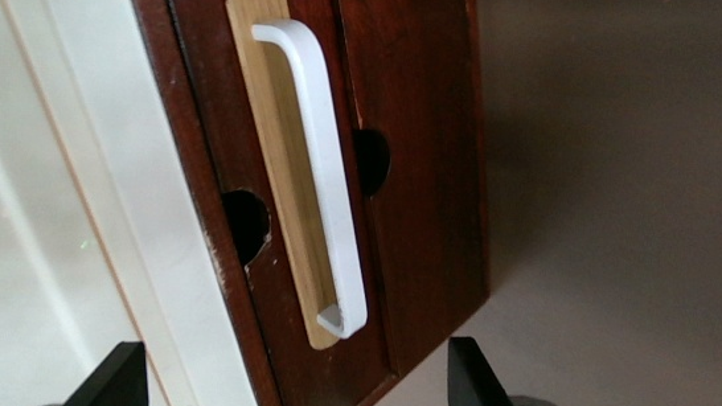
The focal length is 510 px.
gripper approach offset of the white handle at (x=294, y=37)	5.7 centimeters
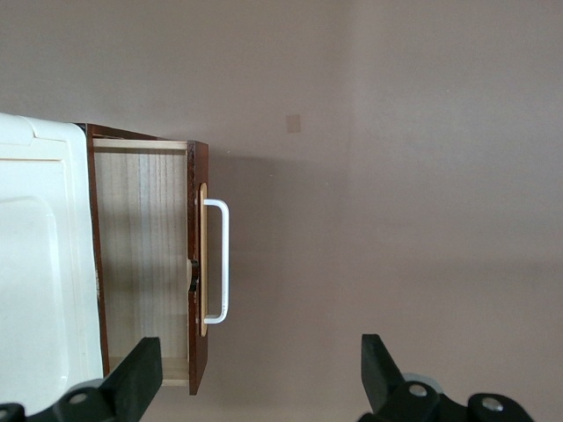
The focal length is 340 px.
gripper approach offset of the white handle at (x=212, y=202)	27.4 centimeters
